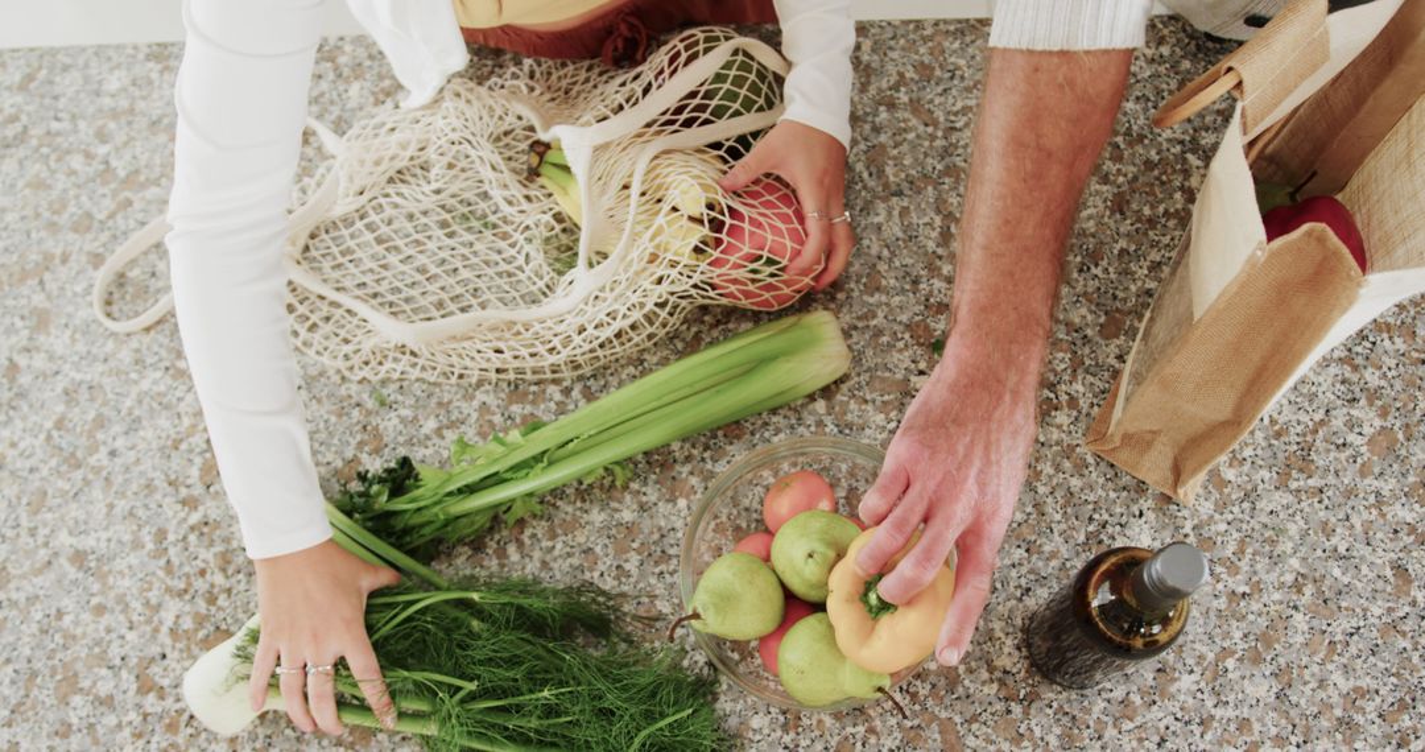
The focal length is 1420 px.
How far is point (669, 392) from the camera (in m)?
1.137
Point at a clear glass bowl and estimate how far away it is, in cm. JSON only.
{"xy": [744, 519], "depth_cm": 111.2}
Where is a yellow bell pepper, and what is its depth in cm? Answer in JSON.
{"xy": [883, 619], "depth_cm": 94.0}
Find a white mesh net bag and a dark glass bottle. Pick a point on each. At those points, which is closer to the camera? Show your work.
White mesh net bag: pixel (540, 217), depth: about 118.9 cm
Dark glass bottle: pixel (1115, 614), depth: about 97.3 cm
Compare the depths: 97.3 < 118.9
Closer to the camera: dark glass bottle
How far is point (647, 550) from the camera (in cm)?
114.2
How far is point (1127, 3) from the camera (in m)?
0.946
